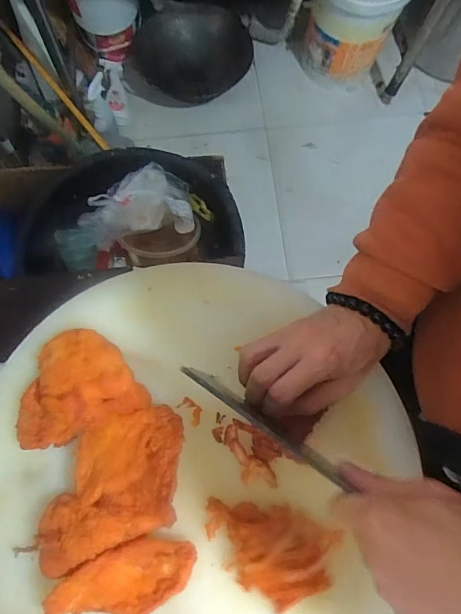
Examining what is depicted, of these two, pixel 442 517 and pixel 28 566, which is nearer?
pixel 442 517

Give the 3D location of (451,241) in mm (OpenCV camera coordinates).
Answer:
(166, -49, 325)

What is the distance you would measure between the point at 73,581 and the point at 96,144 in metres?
1.420

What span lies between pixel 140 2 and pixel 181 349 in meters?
1.491

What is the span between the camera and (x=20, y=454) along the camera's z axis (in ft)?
1.176

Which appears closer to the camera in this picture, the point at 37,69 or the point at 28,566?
the point at 28,566

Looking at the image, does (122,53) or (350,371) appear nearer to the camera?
(350,371)

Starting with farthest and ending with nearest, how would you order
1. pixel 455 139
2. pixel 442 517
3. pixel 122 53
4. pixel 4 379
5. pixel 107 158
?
pixel 122 53 → pixel 107 158 → pixel 4 379 → pixel 455 139 → pixel 442 517

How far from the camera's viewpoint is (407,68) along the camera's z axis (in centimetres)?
152.5

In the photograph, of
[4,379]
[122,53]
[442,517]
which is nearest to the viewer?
[442,517]

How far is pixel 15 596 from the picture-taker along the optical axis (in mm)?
329

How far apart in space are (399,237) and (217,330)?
181mm

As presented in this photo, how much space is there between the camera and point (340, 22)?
136.3 cm

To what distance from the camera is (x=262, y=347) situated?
35.4 centimetres

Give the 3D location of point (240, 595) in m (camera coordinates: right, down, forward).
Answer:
(0.008, 0.252, 0.345)

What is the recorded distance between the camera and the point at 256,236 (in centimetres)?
145.5

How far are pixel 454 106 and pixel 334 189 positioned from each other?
125.6 cm

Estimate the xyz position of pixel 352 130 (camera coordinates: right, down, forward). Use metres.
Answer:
(0.444, -0.646, 1.569)

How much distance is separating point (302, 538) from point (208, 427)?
123 mm

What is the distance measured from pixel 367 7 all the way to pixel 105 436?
4.938 feet

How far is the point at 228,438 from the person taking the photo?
37.1 cm

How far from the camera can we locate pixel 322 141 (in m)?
1.559

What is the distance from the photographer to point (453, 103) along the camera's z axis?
12.66 inches
